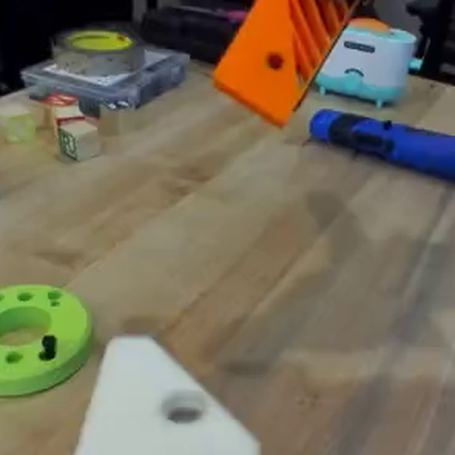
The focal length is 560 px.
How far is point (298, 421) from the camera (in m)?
0.351
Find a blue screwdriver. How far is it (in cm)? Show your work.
Position in the image: (440, 155)
Edges: (403, 166), (413, 127)
Size in the image = √((413 - 403)² + (166 - 127)²) = 40 px
Real size ≈ 4.4 cm
Depth = focal length × real size / size in the image = 560 × 4.4 / 40 = 61.6 cm
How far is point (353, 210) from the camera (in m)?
0.561
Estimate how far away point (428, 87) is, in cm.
89.1
